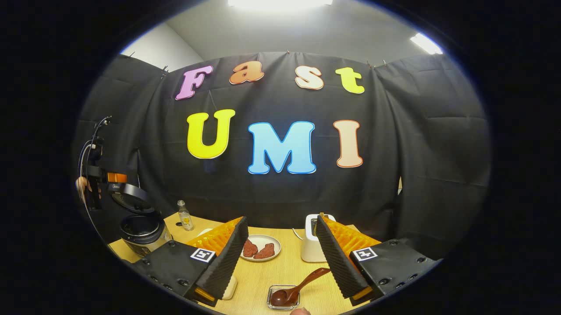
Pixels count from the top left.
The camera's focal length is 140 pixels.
- Could you check which is nearer to the camera, point x=221, y=201 or the small bottle seen at x=185, y=216? Use a full sentence.
- Between the small bottle seen at x=185, y=216 and point x=221, y=201, the nearer to the camera turns out to be the small bottle seen at x=185, y=216.
- What distance is the plate seen at x=270, y=239 from the camera at? Use a full sentence.
- From the viewpoint of this photo, the plate seen at x=270, y=239 is 56.9 centimeters away.
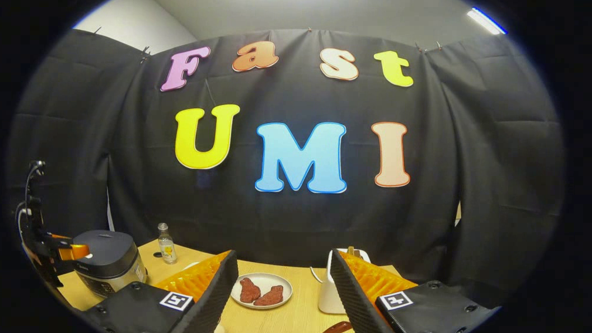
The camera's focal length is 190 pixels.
- Could you check which is nearer to the camera, the white container seen at x=329, y=288 or the plate seen at x=262, y=289? Use a full sentence.
- Between the plate seen at x=262, y=289 and the white container seen at x=329, y=288, the nearer to the camera turns out to be the white container.
- What distance is point x=370, y=231 from the camera at? Use a full sentence.
- From the viewpoint of this photo, point x=370, y=231 is 74.6 centimeters away.
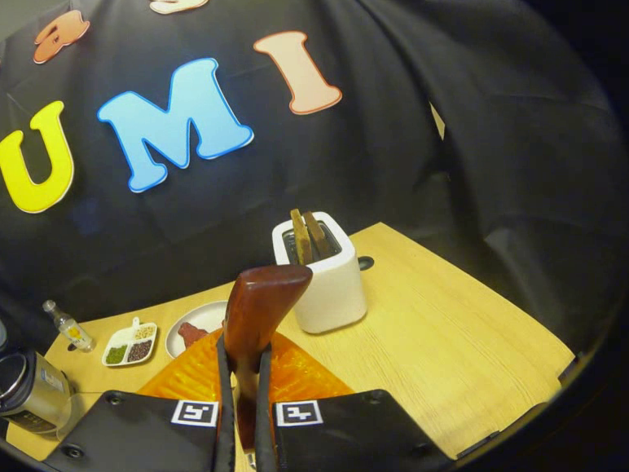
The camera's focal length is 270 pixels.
- Could you check which is nearer to the camera, the wooden spoon seen at x=255, y=320 or the white plate seen at x=207, y=315? Use a full sentence.
- Between the white plate seen at x=207, y=315 and the wooden spoon seen at x=255, y=320, the nearer to the camera turns out to be the wooden spoon.
- What distance is the small divided dish seen at x=130, y=345 from the camera at? Use a full sentence.
- From the viewpoint of this photo, the small divided dish seen at x=130, y=345 is 47.9 centimeters away.
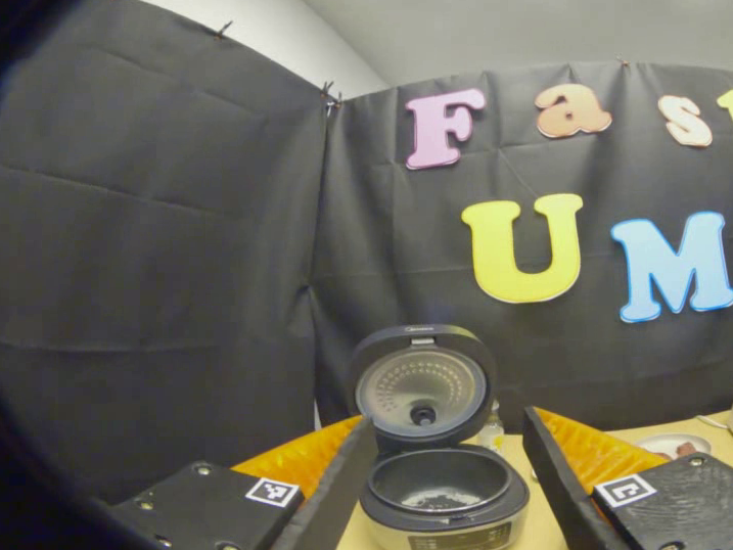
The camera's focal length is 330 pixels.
- Could you check which is nearer to the camera, point x=307, y=167 or point x=226, y=336? Use a full sentence.
- Between point x=226, y=336 and point x=307, y=167, the nearer to the camera turns out to be point x=226, y=336.
- What distance is point x=334, y=19 from the camera at? Use a full sentence.
- From the viewpoint of this photo, point x=334, y=19 is 197.2 centimeters away.
